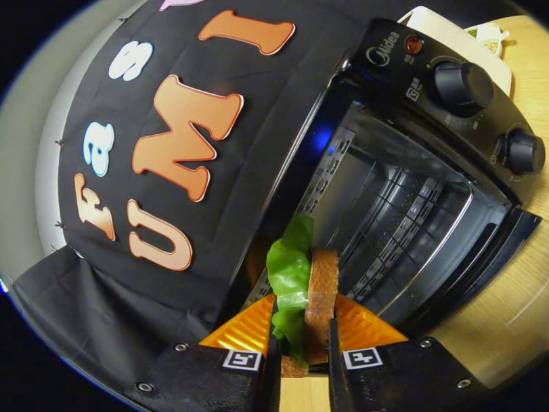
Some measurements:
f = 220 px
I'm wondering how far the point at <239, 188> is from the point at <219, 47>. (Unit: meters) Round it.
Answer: About 0.46 m.
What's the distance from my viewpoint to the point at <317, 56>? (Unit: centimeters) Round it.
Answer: Depth: 41 cm.
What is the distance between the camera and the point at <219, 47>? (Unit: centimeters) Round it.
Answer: It's about 43 cm away.
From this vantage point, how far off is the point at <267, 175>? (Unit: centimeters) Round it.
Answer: About 54 cm from the camera.
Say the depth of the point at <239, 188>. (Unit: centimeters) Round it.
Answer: The point at <239, 188> sits about 56 cm away.
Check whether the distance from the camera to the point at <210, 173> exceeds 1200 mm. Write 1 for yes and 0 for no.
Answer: 0
